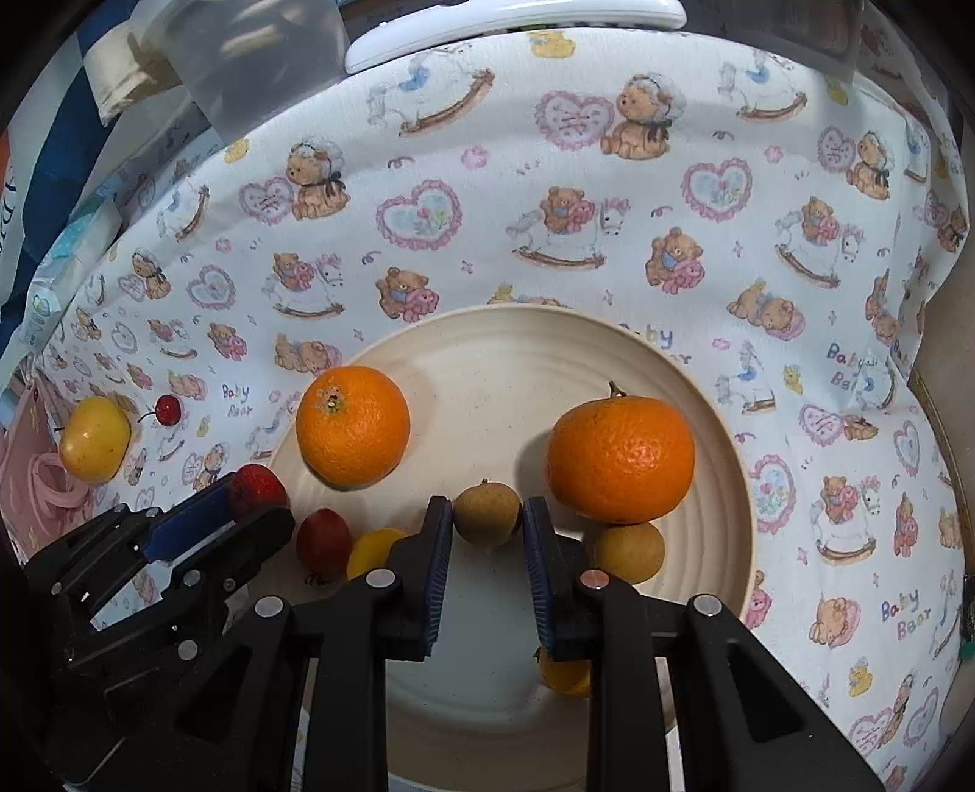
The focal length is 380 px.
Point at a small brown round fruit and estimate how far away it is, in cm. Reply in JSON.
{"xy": [487, 512], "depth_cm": 11.9}
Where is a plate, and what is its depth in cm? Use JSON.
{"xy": [537, 320], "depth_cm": 16.6}
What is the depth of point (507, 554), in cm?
13.1
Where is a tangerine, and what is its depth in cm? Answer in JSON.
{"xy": [621, 459], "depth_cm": 9.8}
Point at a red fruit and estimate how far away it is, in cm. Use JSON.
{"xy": [322, 541], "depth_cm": 12.9}
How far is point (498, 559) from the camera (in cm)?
13.1
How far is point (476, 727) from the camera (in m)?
0.097
